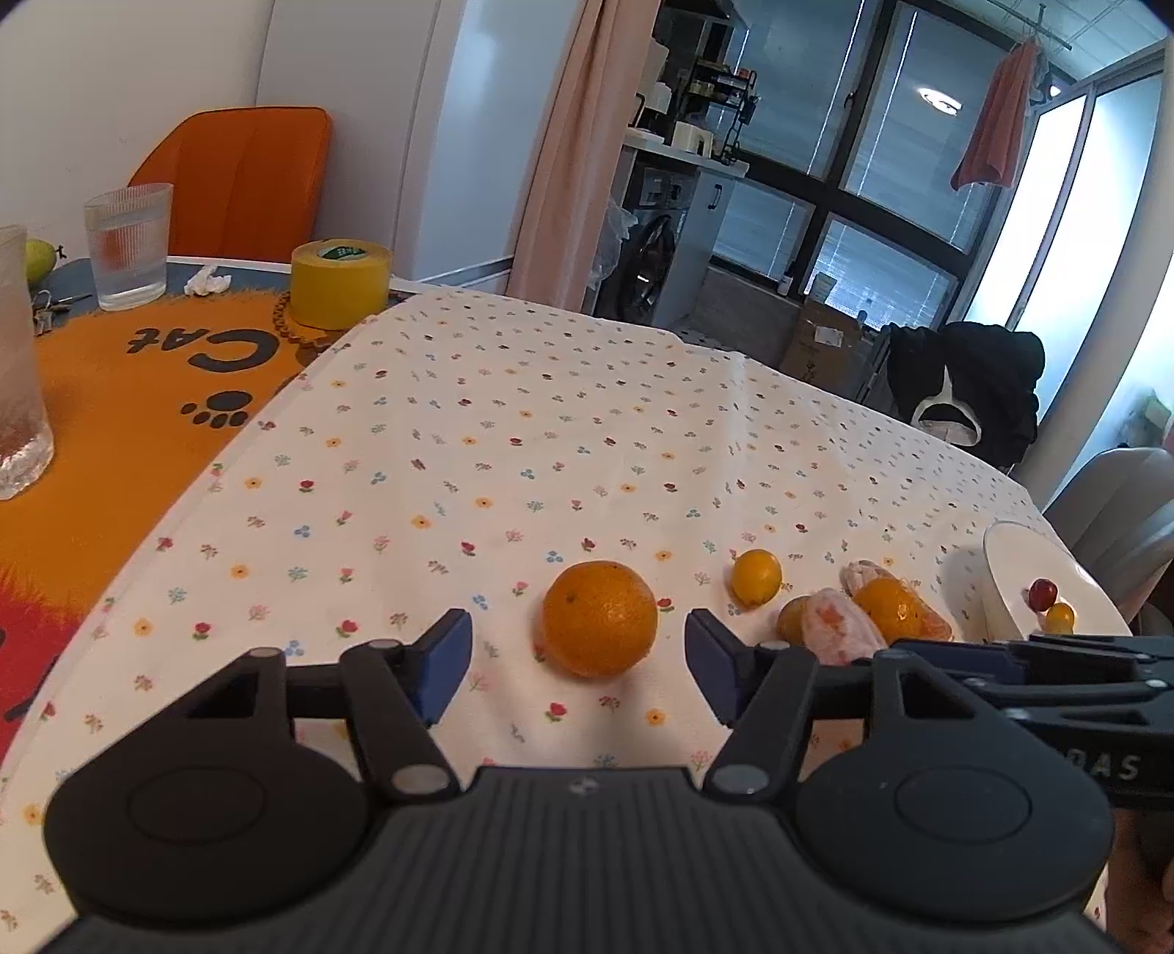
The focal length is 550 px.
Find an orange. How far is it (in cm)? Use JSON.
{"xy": [596, 610], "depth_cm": 17.8}
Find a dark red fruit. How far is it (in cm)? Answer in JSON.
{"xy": [1041, 597], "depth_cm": 28.5}
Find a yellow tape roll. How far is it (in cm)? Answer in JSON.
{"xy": [340, 276], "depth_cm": 34.0}
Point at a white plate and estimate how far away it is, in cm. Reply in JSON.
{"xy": [1021, 555], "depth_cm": 30.7}
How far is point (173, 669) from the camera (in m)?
0.14
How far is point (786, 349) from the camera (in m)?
2.56
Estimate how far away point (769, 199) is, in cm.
239.2
